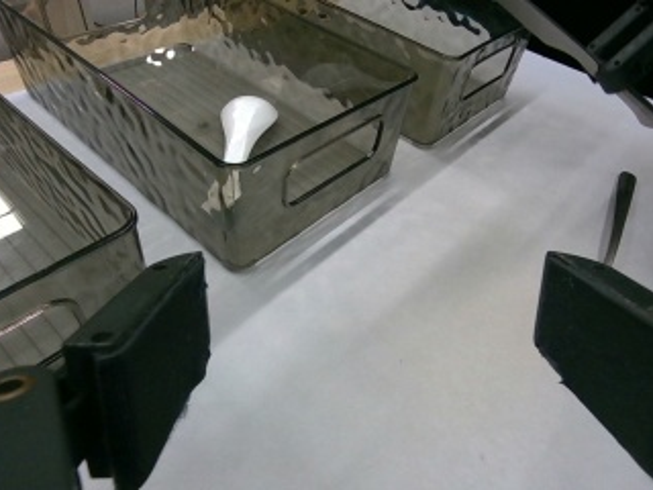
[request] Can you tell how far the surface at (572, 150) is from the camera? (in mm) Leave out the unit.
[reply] 382
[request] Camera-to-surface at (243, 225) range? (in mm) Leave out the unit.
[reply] 227
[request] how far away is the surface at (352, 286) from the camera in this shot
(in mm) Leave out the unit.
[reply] 256
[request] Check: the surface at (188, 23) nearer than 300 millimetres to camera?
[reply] no
